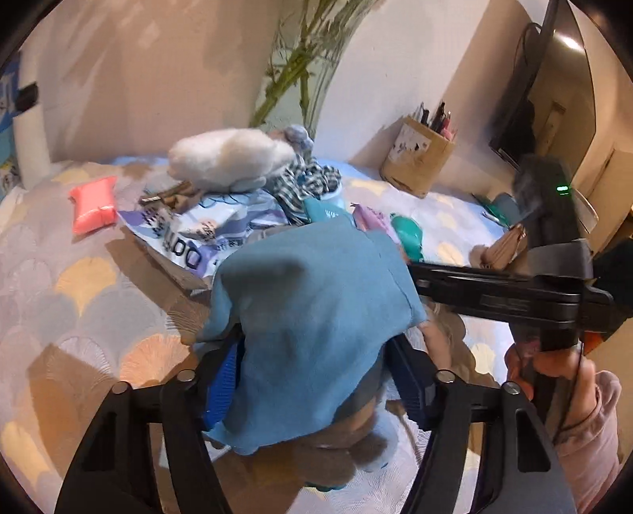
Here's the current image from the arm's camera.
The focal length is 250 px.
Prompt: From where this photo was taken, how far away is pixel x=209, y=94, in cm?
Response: About 23.6 cm

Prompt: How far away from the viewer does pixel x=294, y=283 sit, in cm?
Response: About 9.1 cm

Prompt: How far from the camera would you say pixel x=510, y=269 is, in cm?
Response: About 30.2 cm

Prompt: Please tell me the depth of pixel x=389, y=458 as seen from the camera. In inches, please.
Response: About 4.3 in

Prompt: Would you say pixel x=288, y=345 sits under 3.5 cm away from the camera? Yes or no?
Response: No

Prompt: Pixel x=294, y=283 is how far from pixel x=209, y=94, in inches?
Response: About 11.3 in

